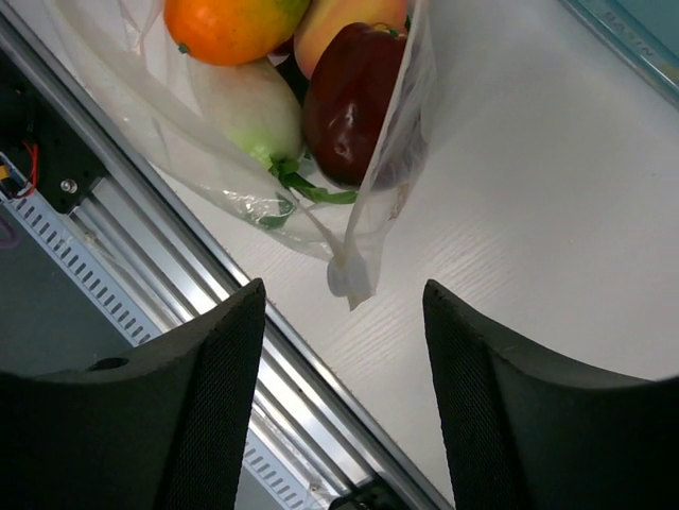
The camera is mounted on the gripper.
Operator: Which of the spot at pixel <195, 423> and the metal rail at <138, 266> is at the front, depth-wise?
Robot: The spot at pixel <195, 423>
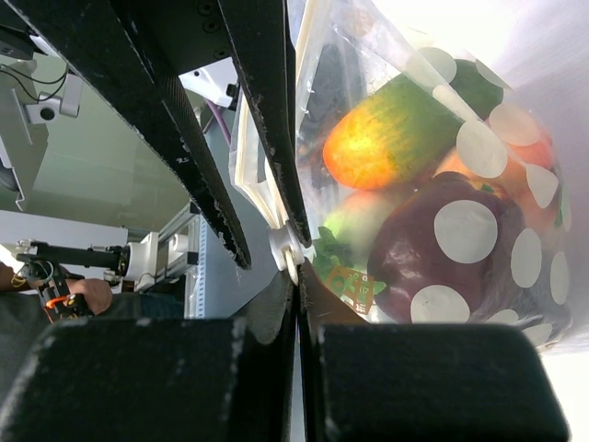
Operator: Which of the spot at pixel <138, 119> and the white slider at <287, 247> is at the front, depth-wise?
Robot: The spot at pixel <138, 119>
